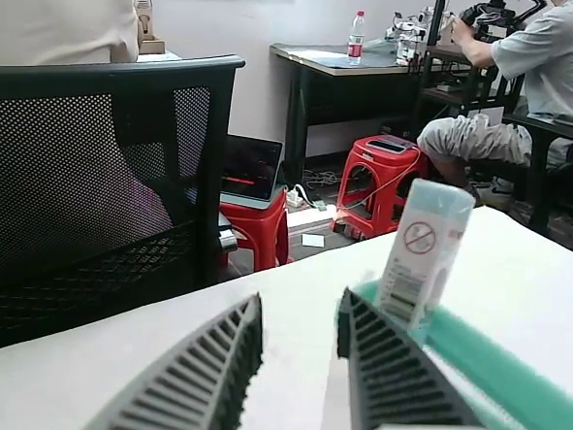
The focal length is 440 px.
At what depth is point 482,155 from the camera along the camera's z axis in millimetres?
1830

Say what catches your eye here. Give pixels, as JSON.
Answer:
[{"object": "white stick", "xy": [425, 244]}]

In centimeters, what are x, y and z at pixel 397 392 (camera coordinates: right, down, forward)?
(2.3, 3.6, 8.9)

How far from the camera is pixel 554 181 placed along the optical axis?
1772 millimetres

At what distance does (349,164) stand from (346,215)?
0.250 meters

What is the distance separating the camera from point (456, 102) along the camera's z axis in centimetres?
203.6

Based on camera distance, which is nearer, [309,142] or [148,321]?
[148,321]

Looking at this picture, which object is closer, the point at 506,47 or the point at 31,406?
the point at 31,406

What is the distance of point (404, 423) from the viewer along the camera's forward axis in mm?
81

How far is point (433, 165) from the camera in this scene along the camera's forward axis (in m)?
2.043

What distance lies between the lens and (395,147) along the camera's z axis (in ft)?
6.825

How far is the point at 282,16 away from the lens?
2.324 metres

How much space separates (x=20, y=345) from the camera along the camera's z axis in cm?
41.5

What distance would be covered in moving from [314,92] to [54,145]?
75.10 inches

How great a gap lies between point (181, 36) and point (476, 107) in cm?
142.6

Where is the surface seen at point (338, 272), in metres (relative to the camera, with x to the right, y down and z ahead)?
(0.065, 0.071, 0.538)

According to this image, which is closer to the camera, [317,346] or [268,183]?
[317,346]

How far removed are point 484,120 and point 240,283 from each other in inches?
64.56
